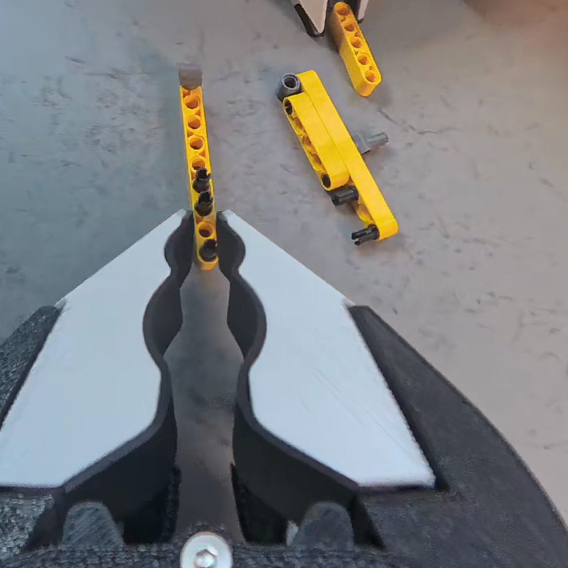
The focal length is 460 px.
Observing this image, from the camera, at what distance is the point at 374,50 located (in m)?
0.200

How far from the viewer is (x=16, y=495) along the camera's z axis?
58 mm

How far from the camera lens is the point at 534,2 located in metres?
0.237

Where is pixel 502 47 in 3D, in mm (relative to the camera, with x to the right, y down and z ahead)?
(95, -108, 224)

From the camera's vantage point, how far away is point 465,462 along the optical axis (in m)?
0.073

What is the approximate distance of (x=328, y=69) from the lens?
0.625 feet

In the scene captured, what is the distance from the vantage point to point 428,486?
6.9cm

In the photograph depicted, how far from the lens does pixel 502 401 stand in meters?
0.181

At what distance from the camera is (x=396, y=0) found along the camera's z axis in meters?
0.211

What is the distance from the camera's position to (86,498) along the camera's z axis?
0.200 ft

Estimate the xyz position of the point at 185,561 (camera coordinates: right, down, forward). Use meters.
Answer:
(-0.012, 0.031, 0.053)
